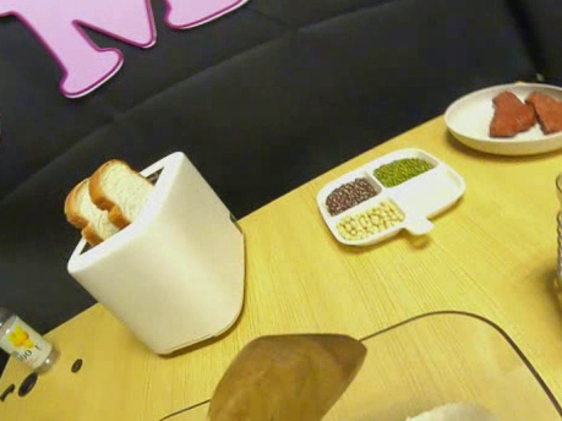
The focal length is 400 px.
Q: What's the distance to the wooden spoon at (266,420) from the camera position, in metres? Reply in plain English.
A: That's 0.086m.
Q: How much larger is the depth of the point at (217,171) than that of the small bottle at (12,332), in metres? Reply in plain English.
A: About 0.202m further away.
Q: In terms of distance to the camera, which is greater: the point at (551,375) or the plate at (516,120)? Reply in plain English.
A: The plate at (516,120) is the farther one.
